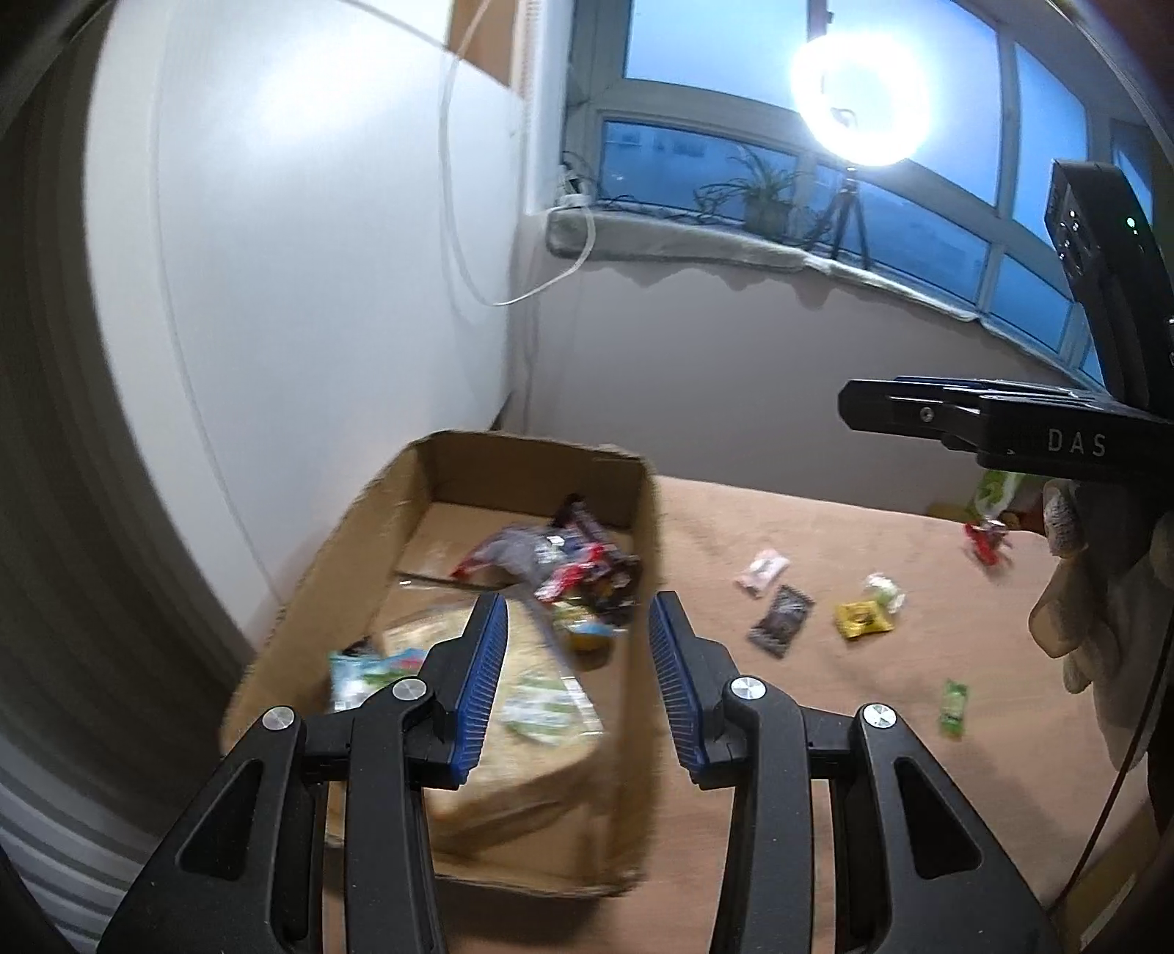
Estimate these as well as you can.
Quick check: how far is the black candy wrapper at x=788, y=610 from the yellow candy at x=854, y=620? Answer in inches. 2.2 inches
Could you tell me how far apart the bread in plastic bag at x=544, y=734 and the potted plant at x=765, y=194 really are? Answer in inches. 53.0 inches
